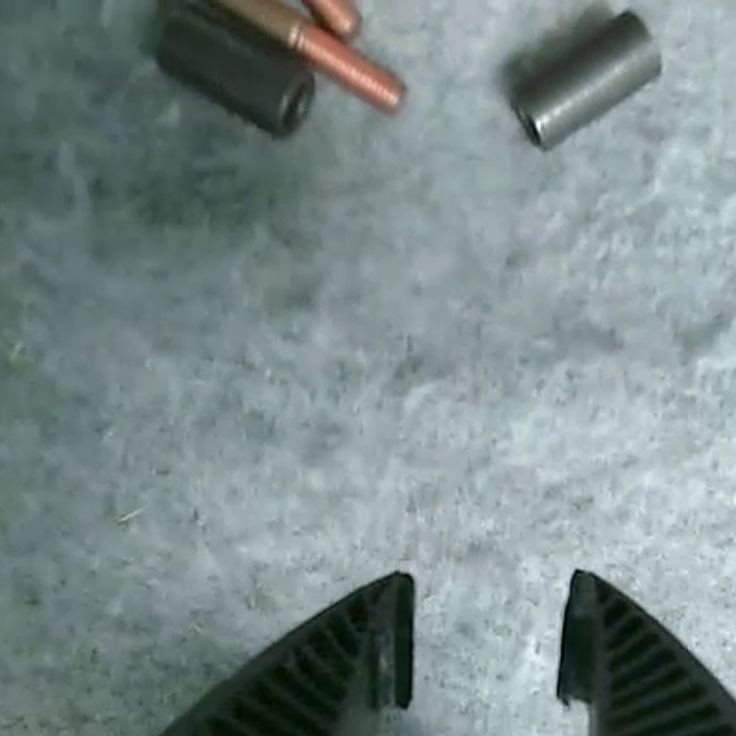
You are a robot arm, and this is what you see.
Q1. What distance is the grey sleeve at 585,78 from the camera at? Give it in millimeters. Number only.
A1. 197

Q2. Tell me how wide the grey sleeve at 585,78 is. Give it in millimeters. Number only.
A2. 17

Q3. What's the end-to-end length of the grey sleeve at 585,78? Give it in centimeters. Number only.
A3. 3.6

